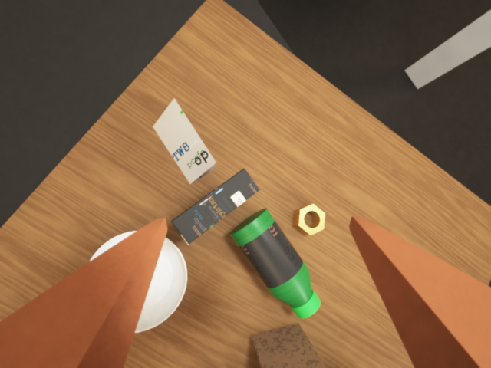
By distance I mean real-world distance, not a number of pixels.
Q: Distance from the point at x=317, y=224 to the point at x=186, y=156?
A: approx. 17.2 cm
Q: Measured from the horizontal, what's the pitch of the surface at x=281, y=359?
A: approx. 68 deg
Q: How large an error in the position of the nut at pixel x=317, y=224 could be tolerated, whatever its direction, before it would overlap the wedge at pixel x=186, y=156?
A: approx. 11.1 cm
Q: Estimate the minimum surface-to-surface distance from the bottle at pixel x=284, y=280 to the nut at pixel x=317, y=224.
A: approx. 2.4 cm
